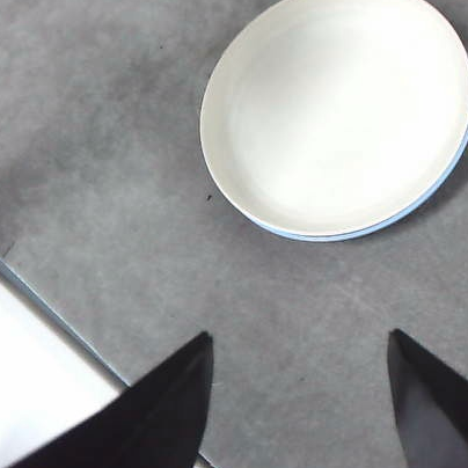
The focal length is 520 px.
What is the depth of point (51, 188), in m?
0.50
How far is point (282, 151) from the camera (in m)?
0.41
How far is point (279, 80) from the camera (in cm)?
43.7
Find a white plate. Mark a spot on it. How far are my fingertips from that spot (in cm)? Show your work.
Where the fingertips would meet: at (301, 348), depth ≈ 12.3 cm
White plate: at (337, 103), depth ≈ 40.9 cm
Ahead = object depth - fingertip depth = 40.9 - 12.3 = 28.6 cm
Right of the fingertips ≈ 3.0 cm
Down from the fingertips ≈ -12.3 cm
Distance = sqrt(ahead^2 + right^2 + down^2) = sqrt(28.6^2 + 3.0^2 + (-12.3)^2) = 31.3 cm
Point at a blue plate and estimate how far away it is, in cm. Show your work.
Position in the image: (462, 144)
Opposite edges: (225, 196), (452, 26)
Span in the image = sqrt((452 - 225)^2 + (196 - 26)^2) = 284 px
True span ≈ 20.1 cm
Distance = focal length * true span / span in the image = 520 * 20.1 / 284 = 36.8 cm
